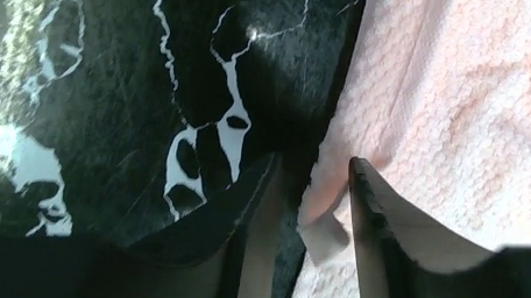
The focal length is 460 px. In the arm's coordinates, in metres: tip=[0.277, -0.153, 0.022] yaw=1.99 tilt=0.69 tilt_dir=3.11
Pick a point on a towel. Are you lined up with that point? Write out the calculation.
Towel: at (517, 96)
Spot straight below the gripper: (303, 158)
Gap right in the picture ≈ 0.088 m
Gap up in the picture ≈ 0.019 m
Picture right, in the arm's axes = (cos(yaw), sin(yaw)) = (cos(1.99), sin(1.99)) = (-0.407, 0.913)
Picture up, in the arm's axes = (-sin(yaw), cos(yaw)) = (-0.913, -0.407)
Move = gap right · picture right + gap up · picture up = 0.088 · (-0.407, 0.913) + 0.019 · (-0.913, -0.407) = (-0.053, 0.073) m
Goal = tip + move = (0.277, -0.153) + (-0.053, 0.073) = (0.224, -0.080) m
Distance to move = √((-0.053)² + 0.073²) = 0.090 m
Lined up (within 0.02 m)? 0.090 ≥ 0.02, so no
